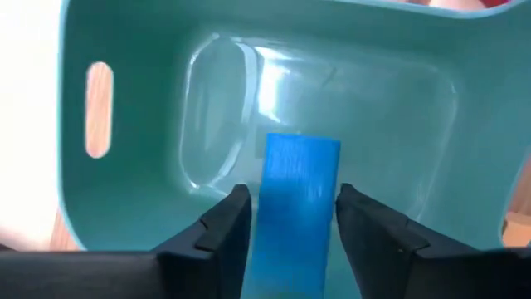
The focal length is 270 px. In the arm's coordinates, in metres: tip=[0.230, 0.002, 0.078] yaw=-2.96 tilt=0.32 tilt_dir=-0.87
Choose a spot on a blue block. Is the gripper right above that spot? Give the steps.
Blue block: pixel (297, 188)
Going straight down, the gripper lands at: (292, 199)
Gap right in the image: about 0.002 m
Gap up in the image: about 0.007 m
Image right, in the arm's axes = (cos(yaw), sin(yaw)) = (cos(-2.96), sin(-2.96)) = (-0.984, -0.181)
Image up, in the arm's axes = (-sin(yaw), cos(yaw)) = (0.181, -0.984)
Move = gap right * image right + gap up * image up = 0.002 * (-0.984, -0.181) + 0.007 * (0.181, -0.984) = (-0.001, -0.007) m
New position = tip + move = (0.230, 0.002) + (-0.001, -0.007) = (0.229, -0.005) m
Distance to move = sqrt((-0.001)^2 + (-0.007)^2) = 0.007 m
Lined up (within 0.02 m)? 0.007 < 0.02, so yes
